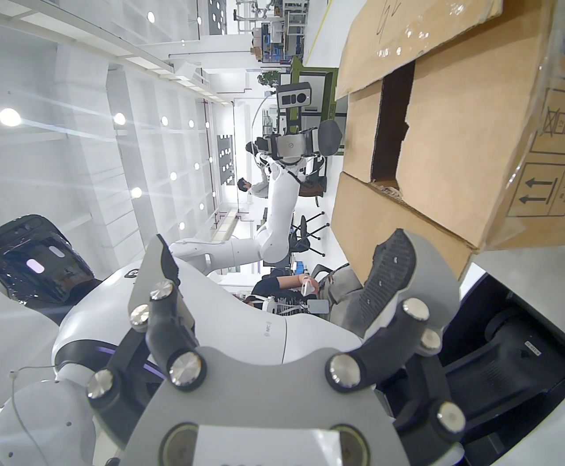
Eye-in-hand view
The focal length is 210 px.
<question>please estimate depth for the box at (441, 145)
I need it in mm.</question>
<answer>154</answer>
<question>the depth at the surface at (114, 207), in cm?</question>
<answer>436.7</answer>
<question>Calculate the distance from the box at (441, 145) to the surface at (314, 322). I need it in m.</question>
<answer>0.448</answer>
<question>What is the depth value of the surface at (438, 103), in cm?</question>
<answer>15.4</answer>
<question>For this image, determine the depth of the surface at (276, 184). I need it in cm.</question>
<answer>53.8</answer>
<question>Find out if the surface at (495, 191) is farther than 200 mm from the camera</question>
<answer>No.</answer>
